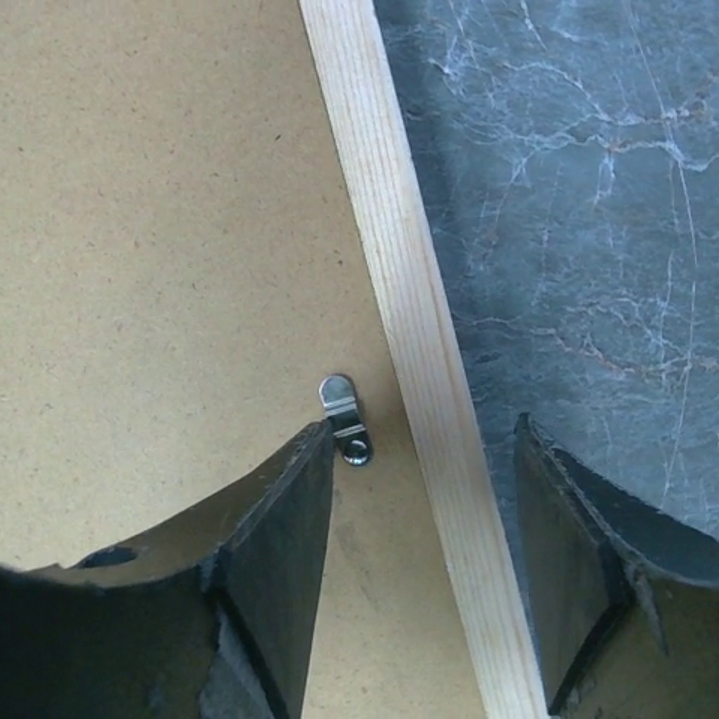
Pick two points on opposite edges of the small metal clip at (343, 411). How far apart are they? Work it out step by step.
Real span ≈ 2.3 cm
Endpoints: (331, 375), (361, 464)
Span in the image = √((361 − 331)² + (464 − 375)²) = 94 px
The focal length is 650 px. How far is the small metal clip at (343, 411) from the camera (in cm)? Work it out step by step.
Distance = focal length × real span / span in the image = 650 × 2.3 / 94 = 15.9 cm
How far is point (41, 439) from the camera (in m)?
0.162
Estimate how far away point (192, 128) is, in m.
0.152
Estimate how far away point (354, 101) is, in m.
0.149
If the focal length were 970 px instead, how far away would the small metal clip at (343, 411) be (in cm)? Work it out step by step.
Distance = focal length × real span / span in the image = 970 × 2.3 / 94 = 23.7 cm
